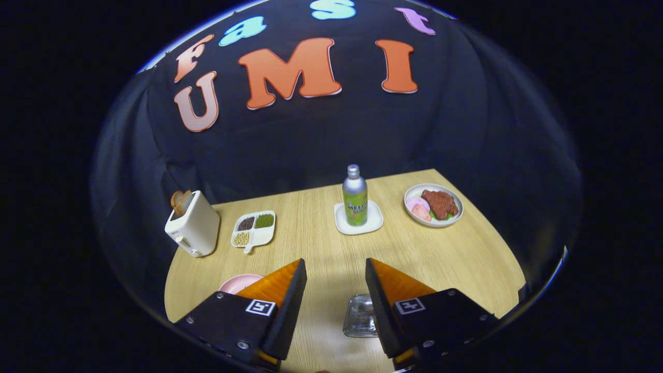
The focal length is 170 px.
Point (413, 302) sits 0.063 m from the camera.
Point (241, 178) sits 0.741 m from the camera.
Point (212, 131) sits 0.561 m from the camera.
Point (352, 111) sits 0.570 m from the camera.
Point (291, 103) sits 0.530 m from the camera.
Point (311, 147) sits 0.660 m from the camera.
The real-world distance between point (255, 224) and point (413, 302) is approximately 0.569 m.
